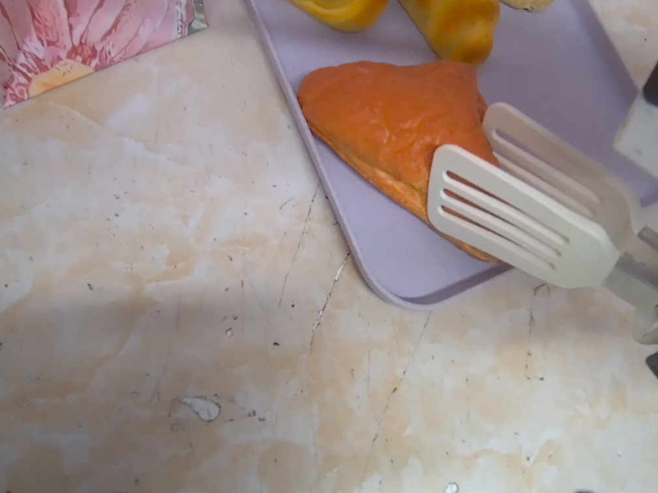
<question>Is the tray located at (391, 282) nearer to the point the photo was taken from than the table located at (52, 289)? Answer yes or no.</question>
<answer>No.</answer>
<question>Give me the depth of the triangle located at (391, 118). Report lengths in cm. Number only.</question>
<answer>22.1</answer>
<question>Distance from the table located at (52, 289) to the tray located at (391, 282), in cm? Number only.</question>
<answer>15.8</answer>
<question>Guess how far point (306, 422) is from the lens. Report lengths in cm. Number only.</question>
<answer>20.3</answer>
